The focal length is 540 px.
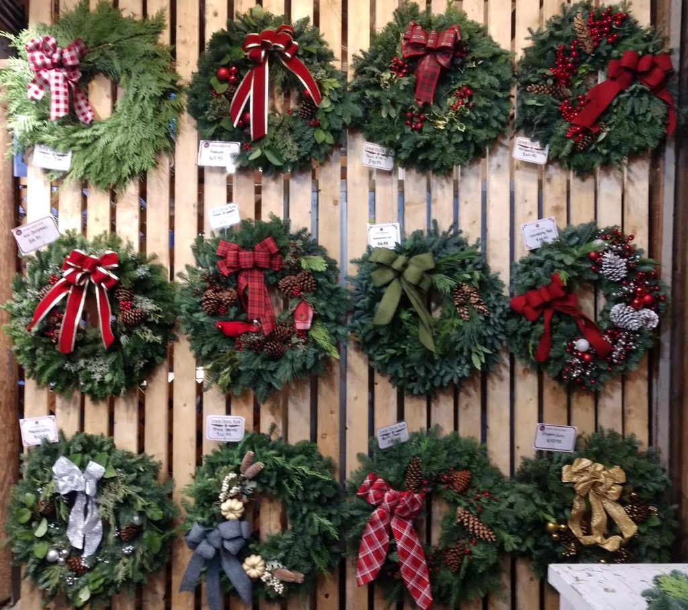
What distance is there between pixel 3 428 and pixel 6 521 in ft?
1.30

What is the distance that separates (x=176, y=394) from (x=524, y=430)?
1.59 meters

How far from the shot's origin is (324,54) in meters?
2.38

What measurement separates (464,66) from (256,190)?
109 cm

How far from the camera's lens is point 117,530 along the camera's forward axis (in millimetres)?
2244

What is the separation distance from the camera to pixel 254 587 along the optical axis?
7.33 feet

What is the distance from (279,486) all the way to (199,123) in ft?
5.37

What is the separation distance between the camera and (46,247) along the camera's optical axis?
2.45 meters

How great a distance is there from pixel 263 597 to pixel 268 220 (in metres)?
1.63

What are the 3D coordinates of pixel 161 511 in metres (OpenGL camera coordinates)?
(-0.77, -0.87, -2.26)

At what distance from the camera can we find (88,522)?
7.30 ft

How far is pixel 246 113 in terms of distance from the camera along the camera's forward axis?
7.82ft

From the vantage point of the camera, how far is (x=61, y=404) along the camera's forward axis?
2.44 metres

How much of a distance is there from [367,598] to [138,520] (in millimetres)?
1065

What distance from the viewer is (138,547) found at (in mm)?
2221

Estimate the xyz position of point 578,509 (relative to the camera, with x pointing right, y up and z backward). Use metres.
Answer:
(0.97, -0.85, -2.23)

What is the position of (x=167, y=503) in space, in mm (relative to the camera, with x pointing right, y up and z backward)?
(-764, -862, -2326)

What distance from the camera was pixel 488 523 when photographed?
2.22 metres
